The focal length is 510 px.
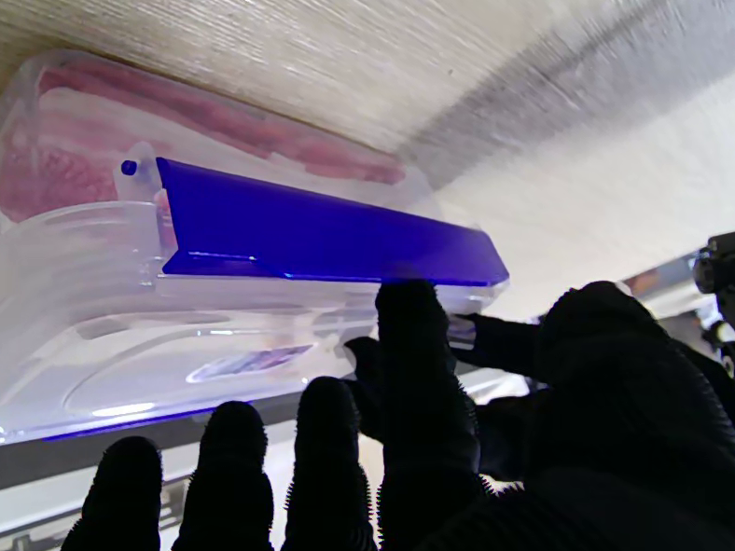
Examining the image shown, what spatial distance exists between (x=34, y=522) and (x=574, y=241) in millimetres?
527

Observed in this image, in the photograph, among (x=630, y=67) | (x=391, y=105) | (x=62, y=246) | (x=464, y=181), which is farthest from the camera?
(x=464, y=181)

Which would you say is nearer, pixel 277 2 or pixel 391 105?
pixel 277 2

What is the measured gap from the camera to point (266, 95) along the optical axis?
167mm

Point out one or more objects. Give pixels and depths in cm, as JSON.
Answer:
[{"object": "container", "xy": [63, 327], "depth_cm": 10.6}]

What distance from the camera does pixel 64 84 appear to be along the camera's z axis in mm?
123

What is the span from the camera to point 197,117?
0.511 ft

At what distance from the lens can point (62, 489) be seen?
42.4 cm

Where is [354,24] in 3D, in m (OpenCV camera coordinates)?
(-0.004, -0.075, 0.152)

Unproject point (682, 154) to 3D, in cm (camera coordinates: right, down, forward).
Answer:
(21.5, -8.3, 36.3)

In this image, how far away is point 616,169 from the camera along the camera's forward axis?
34.3cm

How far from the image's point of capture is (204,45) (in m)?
0.14

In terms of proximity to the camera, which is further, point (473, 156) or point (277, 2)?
point (473, 156)

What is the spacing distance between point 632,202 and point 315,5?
0.37m

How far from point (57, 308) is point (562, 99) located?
0.22 metres

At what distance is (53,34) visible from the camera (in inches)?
4.71

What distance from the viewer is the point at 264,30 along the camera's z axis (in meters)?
0.14

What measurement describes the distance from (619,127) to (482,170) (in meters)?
0.08
